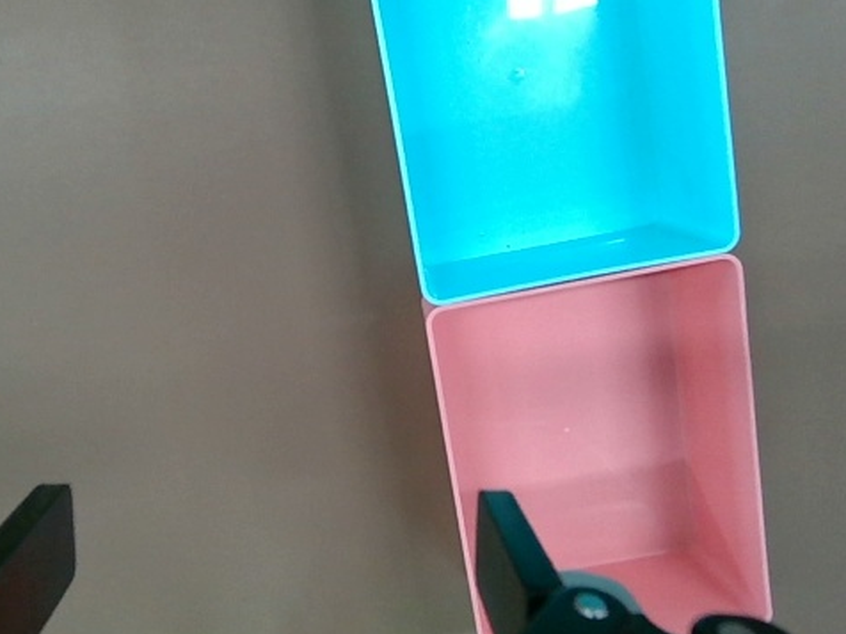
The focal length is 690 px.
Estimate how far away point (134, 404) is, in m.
0.63
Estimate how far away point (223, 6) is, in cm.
57.6
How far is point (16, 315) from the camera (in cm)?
61.8
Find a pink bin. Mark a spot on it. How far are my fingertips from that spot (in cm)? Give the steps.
Where the fingertips would meet: at (280, 505), depth ≈ 16.4 cm
Pink bin: at (596, 398), depth ≈ 63.5 cm
Ahead = object depth - fingertip depth = 63.5 - 16.4 = 47.1 cm
Right of the fingertips ≈ 26.1 cm
Down from the fingertips ≈ 7.4 cm
Total distance = √(ahead² + right² + down²) = √(47.1² + 26.1² + 7.4²) = 54.4 cm
